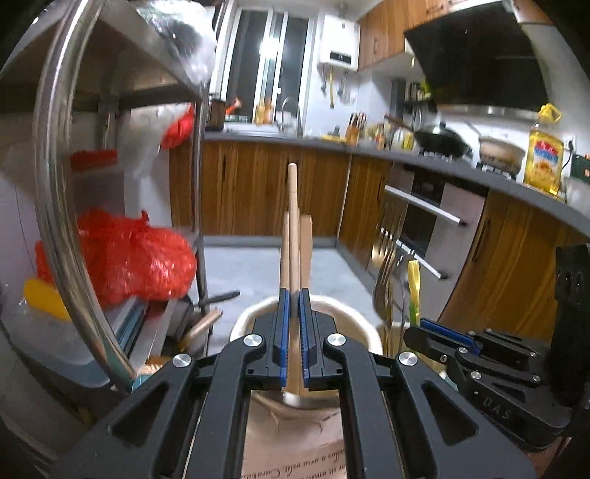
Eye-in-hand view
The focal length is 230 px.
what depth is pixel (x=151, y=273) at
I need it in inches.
13 inches
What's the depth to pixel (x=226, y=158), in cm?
132 centimeters
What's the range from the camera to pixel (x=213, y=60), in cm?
33 centimeters
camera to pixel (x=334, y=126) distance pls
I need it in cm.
182 centimeters
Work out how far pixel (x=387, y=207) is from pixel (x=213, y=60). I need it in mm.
1005 millimeters
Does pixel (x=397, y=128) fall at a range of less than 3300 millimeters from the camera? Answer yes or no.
yes
